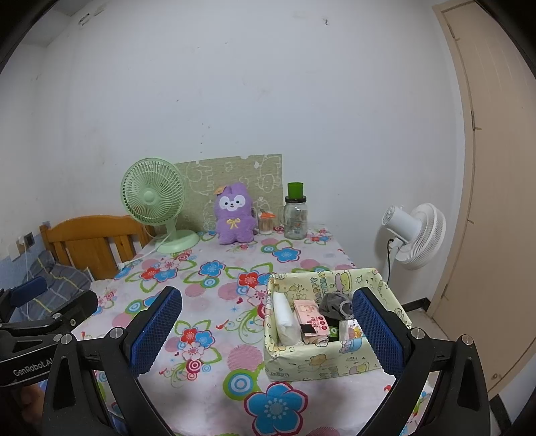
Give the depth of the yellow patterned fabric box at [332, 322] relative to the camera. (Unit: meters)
Seen from the camera, the yellow patterned fabric box at [332, 322] lies at a depth of 0.295 m.

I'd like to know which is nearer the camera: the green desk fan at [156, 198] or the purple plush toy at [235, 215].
Out of the green desk fan at [156, 198] and the purple plush toy at [235, 215], closest to the camera is the green desk fan.

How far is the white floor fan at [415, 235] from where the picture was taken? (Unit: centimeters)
From the lens, the white floor fan at [415, 235] is about 65.3 cm away.

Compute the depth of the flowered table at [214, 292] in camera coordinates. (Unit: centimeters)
The distance from the camera to the flowered table at [214, 292] is 45.8 cm.

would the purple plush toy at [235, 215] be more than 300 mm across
No

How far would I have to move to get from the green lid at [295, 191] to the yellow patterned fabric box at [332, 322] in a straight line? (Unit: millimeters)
As the crow flies, the green lid at [295, 191] to the yellow patterned fabric box at [332, 322] is 446 mm.

